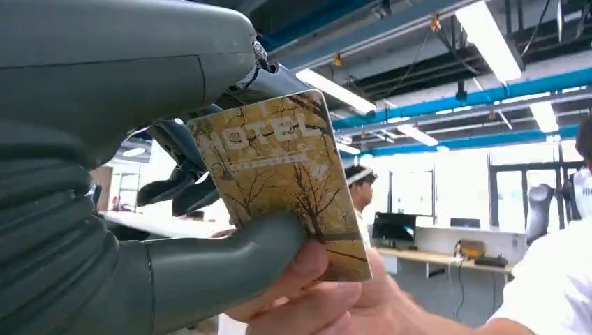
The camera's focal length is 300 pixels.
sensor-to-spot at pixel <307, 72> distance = 307 cm
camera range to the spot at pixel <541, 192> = 149 cm
